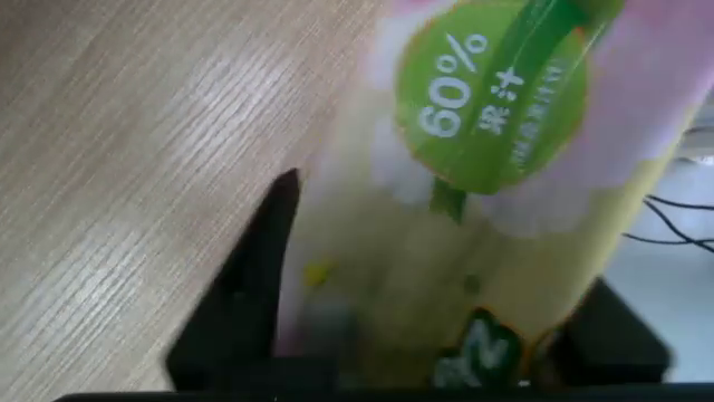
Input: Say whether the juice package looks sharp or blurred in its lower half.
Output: Blurred
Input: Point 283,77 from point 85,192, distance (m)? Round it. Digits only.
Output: 0.12
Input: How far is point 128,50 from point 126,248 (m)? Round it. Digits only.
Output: 0.10
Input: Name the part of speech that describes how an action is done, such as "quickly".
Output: Adverb
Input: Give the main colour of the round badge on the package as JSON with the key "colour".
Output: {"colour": "green"}
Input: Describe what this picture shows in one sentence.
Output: A pink and pale yellow juice package with a round label reading 60% is seen up close between dark gripper fingers, above a wood-grain surface with some black cables at the right.
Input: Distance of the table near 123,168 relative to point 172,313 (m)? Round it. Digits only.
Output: 0.08
